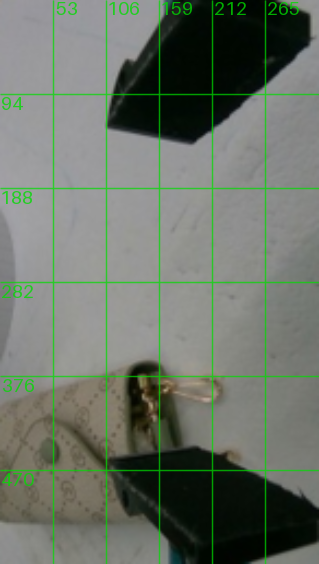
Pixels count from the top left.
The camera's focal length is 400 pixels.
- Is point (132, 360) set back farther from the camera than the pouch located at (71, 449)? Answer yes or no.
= Yes
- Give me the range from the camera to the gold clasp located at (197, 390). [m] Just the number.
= 0.156
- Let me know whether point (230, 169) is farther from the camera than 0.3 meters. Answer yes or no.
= No
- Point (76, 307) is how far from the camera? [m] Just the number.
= 0.213
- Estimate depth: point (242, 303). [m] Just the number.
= 0.152
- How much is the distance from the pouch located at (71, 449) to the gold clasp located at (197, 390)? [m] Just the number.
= 0.055
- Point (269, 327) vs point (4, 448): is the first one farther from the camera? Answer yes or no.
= No
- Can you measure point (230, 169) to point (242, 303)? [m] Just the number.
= 0.054
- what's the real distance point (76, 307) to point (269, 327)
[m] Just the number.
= 0.108
